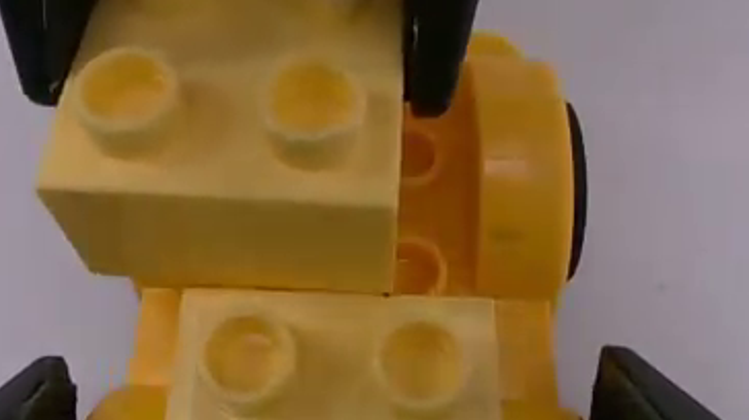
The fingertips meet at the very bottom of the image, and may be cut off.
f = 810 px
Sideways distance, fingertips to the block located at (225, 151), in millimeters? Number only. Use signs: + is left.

10

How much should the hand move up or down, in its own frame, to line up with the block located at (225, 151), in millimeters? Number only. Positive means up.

39

